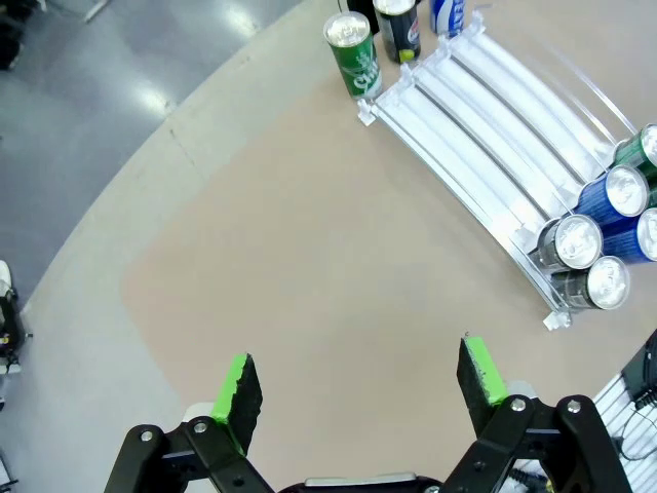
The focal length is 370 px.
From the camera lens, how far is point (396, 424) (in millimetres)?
451

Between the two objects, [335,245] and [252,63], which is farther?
[252,63]

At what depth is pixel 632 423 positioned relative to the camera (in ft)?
1.581

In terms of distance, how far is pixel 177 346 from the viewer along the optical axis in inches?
20.81

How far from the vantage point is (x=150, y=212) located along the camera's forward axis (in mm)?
1617

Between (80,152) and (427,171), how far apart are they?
7.149ft

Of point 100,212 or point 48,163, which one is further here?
point 48,163

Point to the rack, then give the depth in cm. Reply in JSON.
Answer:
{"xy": [482, 123], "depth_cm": 44.4}

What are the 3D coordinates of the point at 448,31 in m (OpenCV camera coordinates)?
(0.165, -0.340, 0.451)

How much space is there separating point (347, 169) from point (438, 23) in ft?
0.855

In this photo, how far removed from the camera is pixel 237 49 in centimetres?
161.2

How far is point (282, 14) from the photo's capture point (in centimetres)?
158.6

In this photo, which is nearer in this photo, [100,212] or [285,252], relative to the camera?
[285,252]

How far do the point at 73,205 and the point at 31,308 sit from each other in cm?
63.4

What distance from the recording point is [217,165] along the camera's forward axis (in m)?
1.564

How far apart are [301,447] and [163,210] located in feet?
4.755

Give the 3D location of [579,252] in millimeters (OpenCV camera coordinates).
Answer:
(231, -11, 299)

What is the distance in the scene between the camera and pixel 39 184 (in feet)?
6.084
